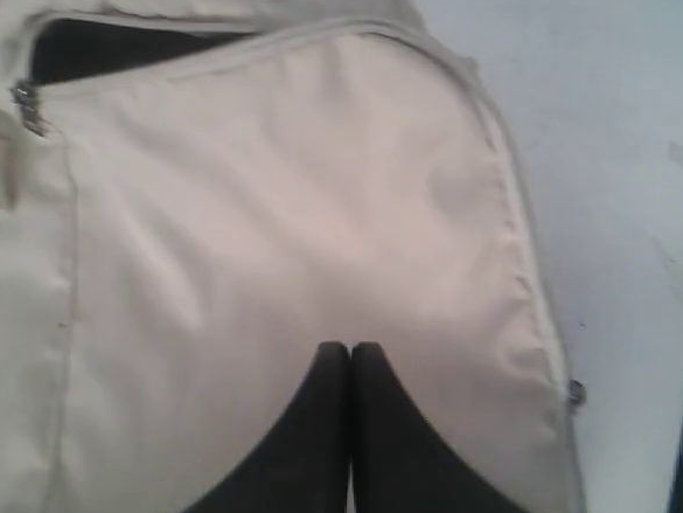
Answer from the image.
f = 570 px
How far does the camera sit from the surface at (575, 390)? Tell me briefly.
Along the camera's viewing axis, the surface at (575, 390) is 15.0 inches out.
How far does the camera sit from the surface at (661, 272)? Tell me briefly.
Along the camera's viewing axis, the surface at (661, 272) is 16.8 inches out.
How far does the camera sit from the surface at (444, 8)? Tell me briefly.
Along the camera's viewing axis, the surface at (444, 8) is 18.9 inches out.
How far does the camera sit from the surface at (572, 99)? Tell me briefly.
Along the camera's viewing axis, the surface at (572, 99) is 18.4 inches out.
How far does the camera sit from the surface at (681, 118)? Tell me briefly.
Along the camera's viewing axis, the surface at (681, 118) is 18.9 inches out.
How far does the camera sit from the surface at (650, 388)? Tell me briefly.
Along the camera's viewing axis, the surface at (650, 388) is 15.5 inches out.
